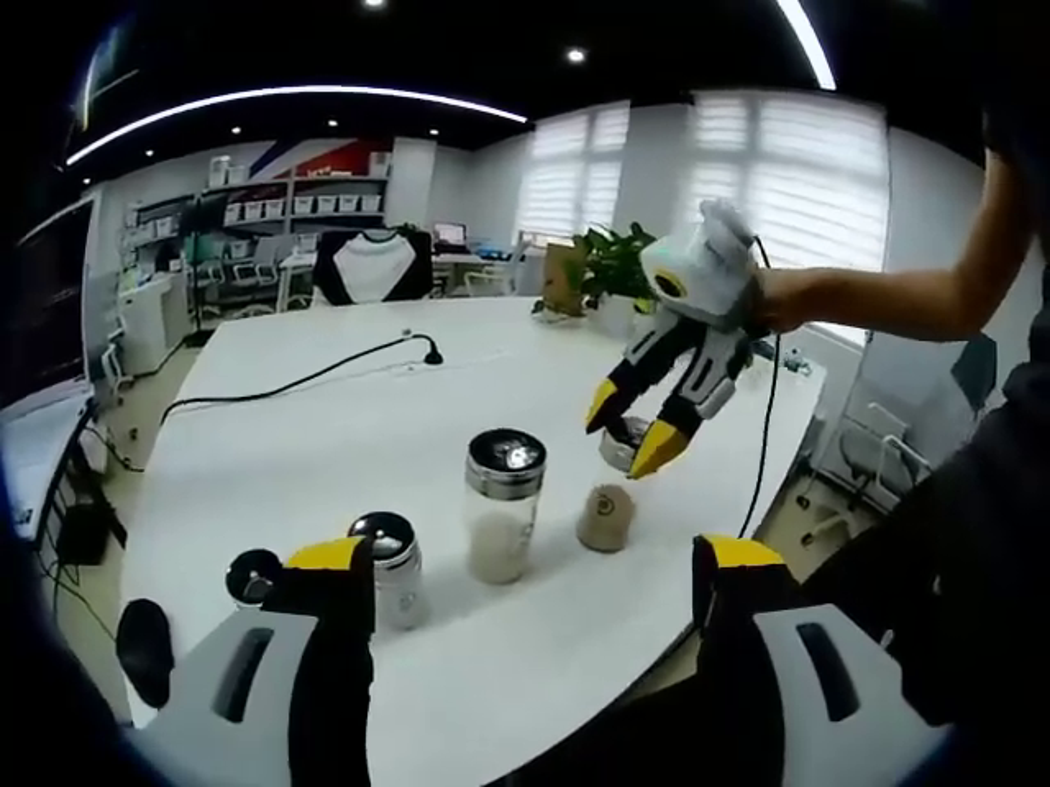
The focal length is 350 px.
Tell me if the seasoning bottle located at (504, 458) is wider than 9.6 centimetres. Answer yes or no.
No

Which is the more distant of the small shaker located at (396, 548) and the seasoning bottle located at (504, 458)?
The seasoning bottle is deeper.

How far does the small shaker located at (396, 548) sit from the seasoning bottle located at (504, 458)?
That's roughly 88 millimetres.

